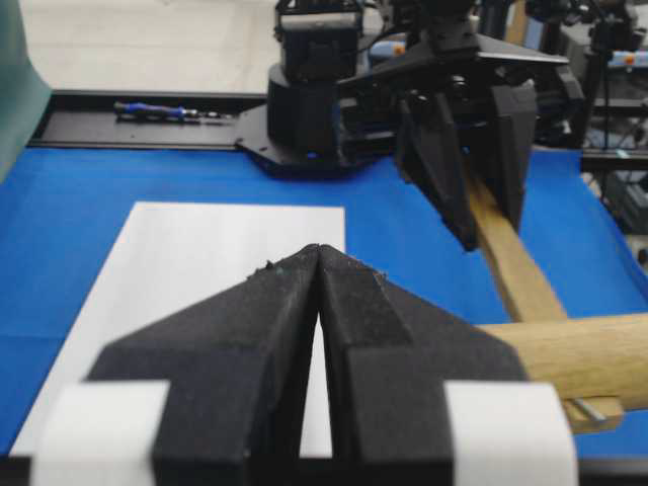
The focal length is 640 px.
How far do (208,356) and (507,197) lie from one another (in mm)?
279

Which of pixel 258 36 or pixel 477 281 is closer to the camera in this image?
pixel 477 281

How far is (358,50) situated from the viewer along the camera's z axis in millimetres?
683

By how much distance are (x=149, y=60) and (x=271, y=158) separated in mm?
2518

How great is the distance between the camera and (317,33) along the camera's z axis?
667mm

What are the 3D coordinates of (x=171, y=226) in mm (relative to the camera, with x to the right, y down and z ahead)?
(-142, -14, 645)

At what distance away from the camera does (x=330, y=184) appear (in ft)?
2.374

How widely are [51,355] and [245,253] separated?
0.194 m

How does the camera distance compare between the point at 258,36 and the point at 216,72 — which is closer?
the point at 216,72

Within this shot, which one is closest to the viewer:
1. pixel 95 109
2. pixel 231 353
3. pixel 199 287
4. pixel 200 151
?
pixel 231 353

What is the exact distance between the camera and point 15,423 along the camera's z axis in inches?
17.30

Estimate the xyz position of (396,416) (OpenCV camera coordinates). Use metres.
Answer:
(0.010, 0.021, 0.076)

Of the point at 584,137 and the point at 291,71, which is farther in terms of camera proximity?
the point at 584,137

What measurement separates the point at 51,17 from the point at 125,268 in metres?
3.522

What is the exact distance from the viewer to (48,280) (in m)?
0.570

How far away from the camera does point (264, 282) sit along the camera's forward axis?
127 millimetres

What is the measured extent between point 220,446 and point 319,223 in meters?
0.585

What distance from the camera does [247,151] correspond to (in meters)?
0.770

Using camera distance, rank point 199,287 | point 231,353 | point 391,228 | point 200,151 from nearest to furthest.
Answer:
point 231,353 → point 199,287 → point 391,228 → point 200,151

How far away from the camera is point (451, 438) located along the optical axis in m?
0.073

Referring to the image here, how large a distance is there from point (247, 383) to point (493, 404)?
0.100ft

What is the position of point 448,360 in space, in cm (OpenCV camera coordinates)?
(1.8, 1.6, 8.7)

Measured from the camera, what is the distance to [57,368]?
48.1 cm
